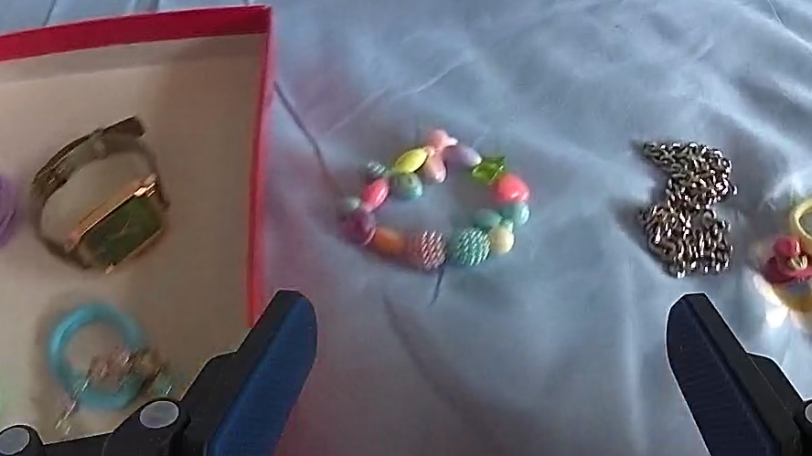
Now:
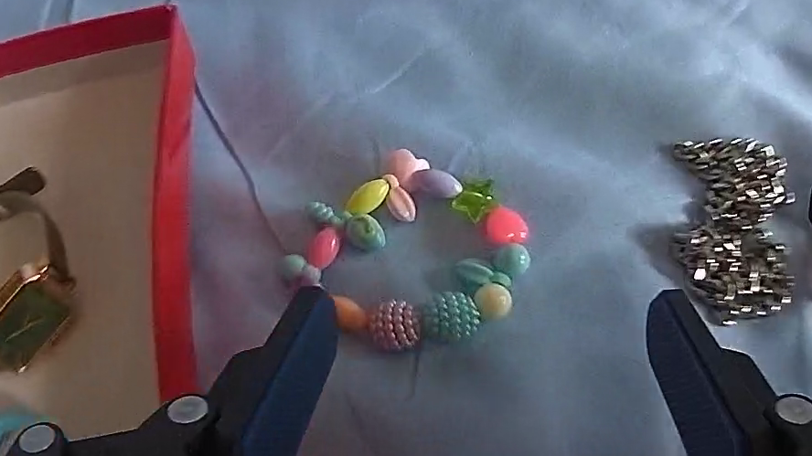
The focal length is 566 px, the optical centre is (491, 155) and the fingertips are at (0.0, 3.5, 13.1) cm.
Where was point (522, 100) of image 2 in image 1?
[530, 104]
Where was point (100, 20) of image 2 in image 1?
[201, 11]
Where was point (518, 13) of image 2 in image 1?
[532, 41]
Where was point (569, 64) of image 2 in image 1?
[567, 81]
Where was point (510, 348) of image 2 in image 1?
[511, 273]
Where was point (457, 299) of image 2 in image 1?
[474, 235]
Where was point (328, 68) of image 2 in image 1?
[382, 70]
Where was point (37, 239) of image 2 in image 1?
[137, 170]
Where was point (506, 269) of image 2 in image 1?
[511, 218]
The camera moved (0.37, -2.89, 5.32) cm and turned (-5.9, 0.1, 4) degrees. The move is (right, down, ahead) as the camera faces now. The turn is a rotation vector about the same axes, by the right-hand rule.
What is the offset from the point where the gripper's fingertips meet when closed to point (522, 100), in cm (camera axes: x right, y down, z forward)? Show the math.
In image 1: (530, 104)
Lens distortion: small
With the camera's turn undone = (530, 104) rotated by (5.9, -0.1, -4) degrees = (524, 42)
Shift in y = 42 - 100 = -58 px
Pixels from centre = 42 - 155 = -113 px
Depth = (focal length × move down - pixels from centre × move ahead) / shift = (566 × (-2.89) - (-113) × 5.32) / (-58) = (-1635.74 - (-601.16)) / (-58) = -1034.58 / (-58) = 17.8 cm
Right of the camera = (x - centre x) × depth / focal length = (522 - 491) × 17.8 / 566 = 1.0 cm
Down from the camera = (y - centre y) × depth / focal length = (100 - 155) × 17.8 / 566 = -1.7 cm
From the fingertips = (right, down, depth) - fingertips = (1.0, -1.7, 17.8) - (0.0, 3.5, 13.1) = (1.0, -5.2, 4.7) cm
Would closing now pinch that exact spot? no
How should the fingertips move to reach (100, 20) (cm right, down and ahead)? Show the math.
In image 1: (201, 11)
Lens distortion: too large to triangulate
Estimated depth ≈ 14.7 cm
Right of the camera ≈ -12.6 cm
Down from the camera ≈ -4.4 cm
From the fingertips = (right, down, depth) - fingertips = (-12.6, -4.4, 14.7) - (0.0, 3.5, 13.1) = (-12.6, -7.9, 1.6) cm
Would closing now pinch that exact spot? no
